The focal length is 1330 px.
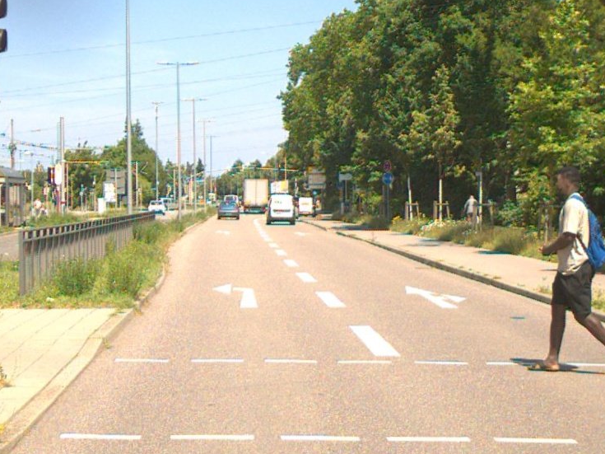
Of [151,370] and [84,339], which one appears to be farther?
[84,339]

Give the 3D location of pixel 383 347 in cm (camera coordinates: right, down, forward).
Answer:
(84, 118, 1377)

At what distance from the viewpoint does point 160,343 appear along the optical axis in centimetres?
1402

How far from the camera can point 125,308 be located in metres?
17.1

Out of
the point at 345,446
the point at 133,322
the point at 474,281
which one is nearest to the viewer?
the point at 345,446

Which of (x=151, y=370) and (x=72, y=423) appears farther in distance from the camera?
(x=151, y=370)

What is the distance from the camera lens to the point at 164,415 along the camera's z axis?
9.40 meters

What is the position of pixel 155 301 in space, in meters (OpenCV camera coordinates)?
(-2.20, 1.05, 19.91)

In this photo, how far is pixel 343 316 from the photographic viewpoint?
17.4 m

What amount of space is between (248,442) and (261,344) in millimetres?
5616

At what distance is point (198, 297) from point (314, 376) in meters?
9.28

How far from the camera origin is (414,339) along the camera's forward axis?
14.7 metres

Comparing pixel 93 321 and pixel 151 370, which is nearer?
pixel 151 370

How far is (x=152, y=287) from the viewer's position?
21.1 meters

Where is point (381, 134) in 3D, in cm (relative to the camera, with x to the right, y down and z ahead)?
(434, -485, 7325)

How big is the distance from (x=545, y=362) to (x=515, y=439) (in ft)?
12.1

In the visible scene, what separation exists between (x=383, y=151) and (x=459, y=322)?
5693 cm

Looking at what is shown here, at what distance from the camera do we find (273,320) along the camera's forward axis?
55.5 feet

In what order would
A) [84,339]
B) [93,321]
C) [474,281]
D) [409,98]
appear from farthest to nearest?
[409,98] → [474,281] → [93,321] → [84,339]

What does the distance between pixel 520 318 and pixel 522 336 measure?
236 centimetres

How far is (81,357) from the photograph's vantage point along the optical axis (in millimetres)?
12408

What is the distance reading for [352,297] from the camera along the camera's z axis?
20963 mm

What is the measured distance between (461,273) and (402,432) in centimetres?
1971
